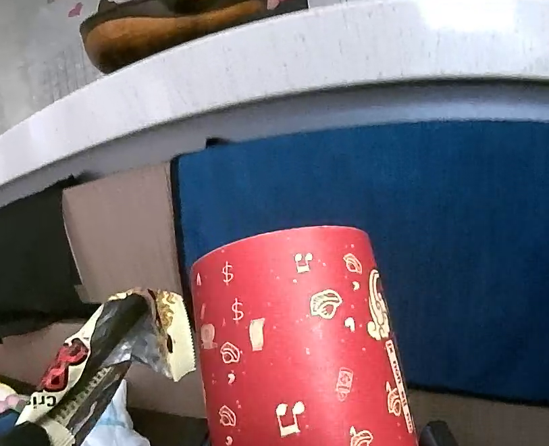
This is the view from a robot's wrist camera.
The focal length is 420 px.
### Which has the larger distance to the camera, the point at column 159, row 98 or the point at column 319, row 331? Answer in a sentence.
For the point at column 159, row 98 versus the point at column 319, row 331, the deeper object is the point at column 159, row 98.

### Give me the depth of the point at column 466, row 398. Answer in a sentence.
The camera sees the point at column 466, row 398 at a depth of 28.8 cm.

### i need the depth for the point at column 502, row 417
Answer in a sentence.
In camera coordinates, the point at column 502, row 417 has a depth of 27.9 cm.

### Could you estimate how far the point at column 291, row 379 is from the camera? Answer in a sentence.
The estimated depth of the point at column 291, row 379 from the camera is 7.9 cm.

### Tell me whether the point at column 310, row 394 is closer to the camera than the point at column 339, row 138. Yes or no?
yes

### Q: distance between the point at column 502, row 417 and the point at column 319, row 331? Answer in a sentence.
The distance from the point at column 502, row 417 to the point at column 319, row 331 is 29.6 cm.

